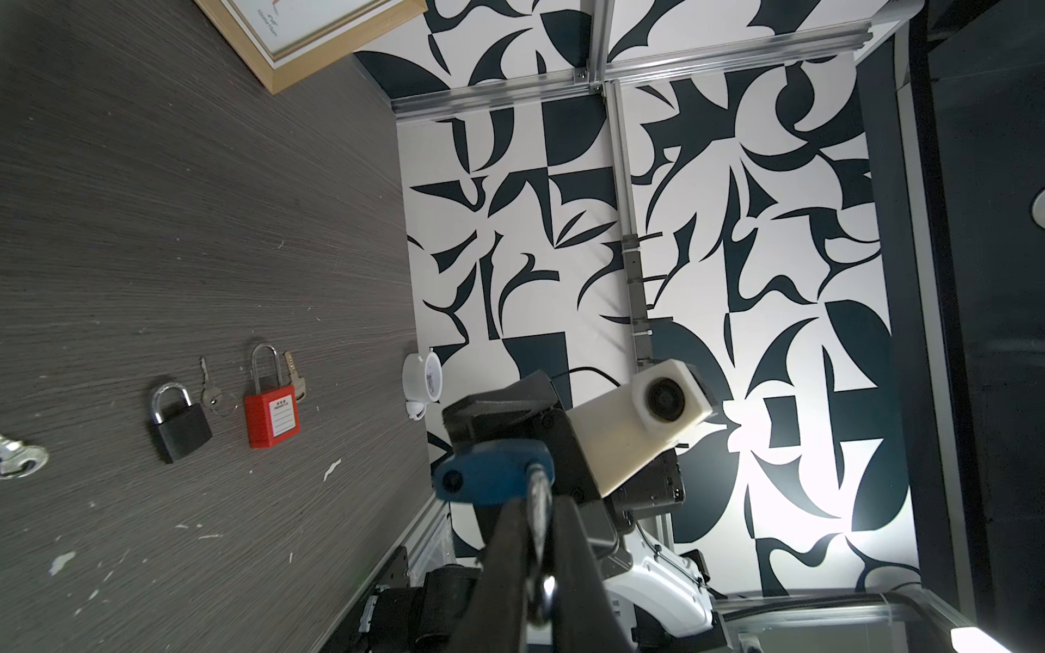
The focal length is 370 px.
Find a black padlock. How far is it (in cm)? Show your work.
Pixel: (183, 431)
Endpoints: (166, 382), (192, 452)
Span in the image = sqrt((192 - 166)^2 + (452 - 382)^2) = 75 px
True span ≈ 5.2 cm
Distance = focal length * true span / span in the image = 370 * 5.2 / 75 = 25.7 cm
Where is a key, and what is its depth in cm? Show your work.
Pixel: (295, 379)
Endpoints: (290, 352), (302, 399)
Span in the image = sqrt((302 - 290)^2 + (399 - 352)^2) = 49 px
True span ≈ 5.0 cm
Distance = focal length * true span / span in the image = 370 * 5.0 / 49 = 37.8 cm
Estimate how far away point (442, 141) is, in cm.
78.5
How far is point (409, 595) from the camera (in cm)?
45.6
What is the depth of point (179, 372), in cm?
27.7
